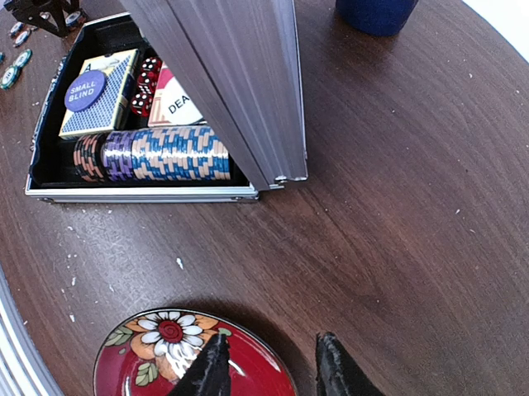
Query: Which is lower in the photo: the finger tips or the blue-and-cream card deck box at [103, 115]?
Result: the finger tips
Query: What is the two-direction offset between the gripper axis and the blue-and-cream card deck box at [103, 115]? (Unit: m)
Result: 0.142 left, then 0.068 up
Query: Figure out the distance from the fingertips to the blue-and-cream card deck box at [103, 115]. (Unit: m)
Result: 0.218
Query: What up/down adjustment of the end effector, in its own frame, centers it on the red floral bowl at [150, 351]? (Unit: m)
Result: 0.087 down
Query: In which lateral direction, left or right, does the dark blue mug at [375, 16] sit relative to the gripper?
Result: right
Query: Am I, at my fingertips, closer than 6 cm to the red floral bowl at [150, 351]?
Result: nope
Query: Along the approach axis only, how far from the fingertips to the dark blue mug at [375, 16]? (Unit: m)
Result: 0.216
